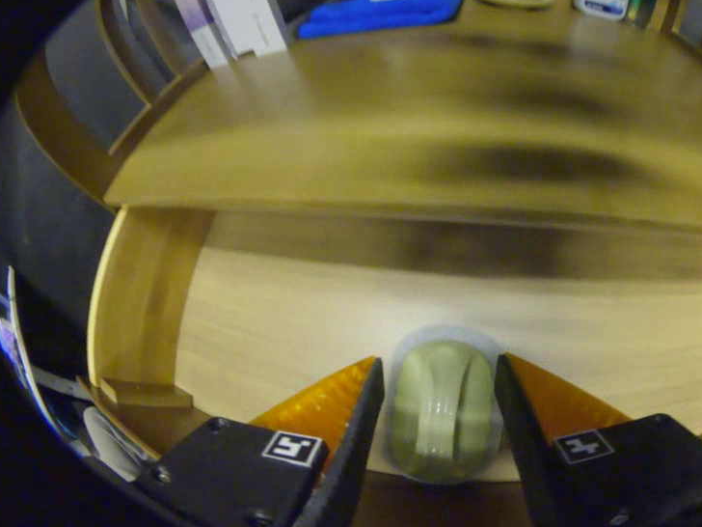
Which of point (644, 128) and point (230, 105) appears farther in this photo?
point (230, 105)

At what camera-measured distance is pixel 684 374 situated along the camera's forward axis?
104 millimetres

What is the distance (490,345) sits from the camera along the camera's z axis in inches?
6.66

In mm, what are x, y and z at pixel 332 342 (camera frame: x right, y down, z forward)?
(-15, 61, 206)

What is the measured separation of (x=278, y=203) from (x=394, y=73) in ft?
0.349

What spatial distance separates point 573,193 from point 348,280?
0.159m

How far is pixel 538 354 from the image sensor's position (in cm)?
15.6

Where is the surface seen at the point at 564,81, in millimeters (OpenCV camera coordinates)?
(107, -115, 109)

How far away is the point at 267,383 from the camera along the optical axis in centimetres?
21.1

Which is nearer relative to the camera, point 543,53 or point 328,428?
point 328,428

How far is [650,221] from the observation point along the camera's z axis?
0.073 m

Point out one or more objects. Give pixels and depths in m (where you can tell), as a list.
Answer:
- drawer (145,303)
- folded blue cloth (387,11): 0.168 m
- pale green rounded container (442,428)
- saucer (513,2)

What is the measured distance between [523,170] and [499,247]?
0.339ft

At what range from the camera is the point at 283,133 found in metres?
0.143

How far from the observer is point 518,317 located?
16.9 cm

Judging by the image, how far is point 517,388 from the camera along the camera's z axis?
0.098 metres

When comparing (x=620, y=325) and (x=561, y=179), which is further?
(x=620, y=325)

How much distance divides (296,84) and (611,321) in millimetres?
270
